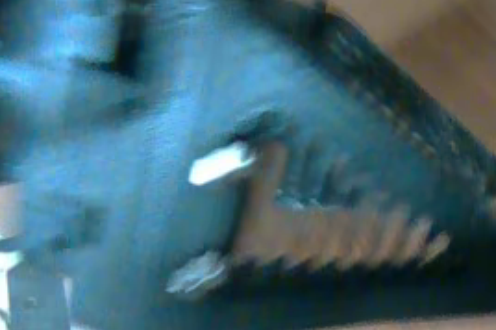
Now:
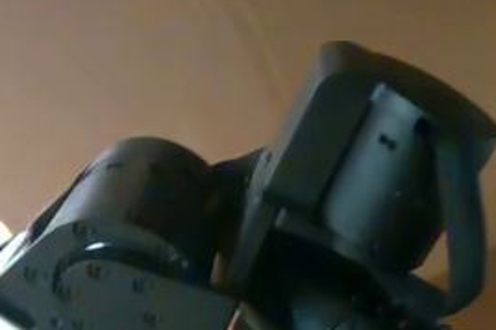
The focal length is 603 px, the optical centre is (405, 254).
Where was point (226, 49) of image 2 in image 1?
out of view
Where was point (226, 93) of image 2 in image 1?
out of view
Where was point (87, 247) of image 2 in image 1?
moved
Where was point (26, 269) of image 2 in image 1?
moved
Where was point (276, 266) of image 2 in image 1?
moved
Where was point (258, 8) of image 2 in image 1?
out of view
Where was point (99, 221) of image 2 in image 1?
moved
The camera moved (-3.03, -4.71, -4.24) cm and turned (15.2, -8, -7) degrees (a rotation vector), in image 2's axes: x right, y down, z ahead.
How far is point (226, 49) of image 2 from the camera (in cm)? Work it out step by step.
In image 1: out of view, so can't triangulate
Estimated depth ≈ 77.2 cm
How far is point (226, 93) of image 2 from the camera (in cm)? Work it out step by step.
In image 1: out of view, so can't triangulate
Estimated depth ≈ 79.6 cm
